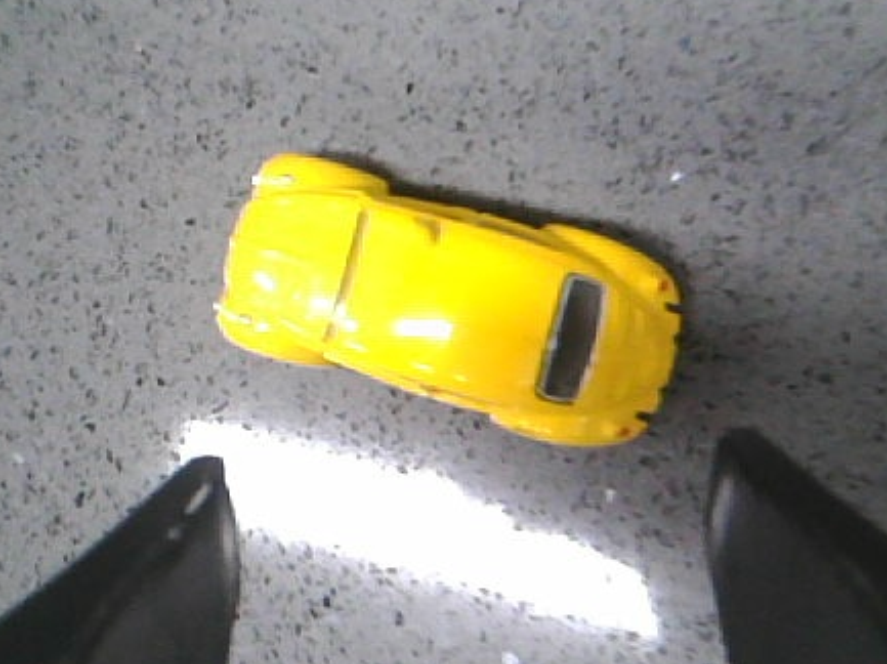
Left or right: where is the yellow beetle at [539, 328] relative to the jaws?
right
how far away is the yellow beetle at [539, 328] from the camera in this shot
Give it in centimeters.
20.5
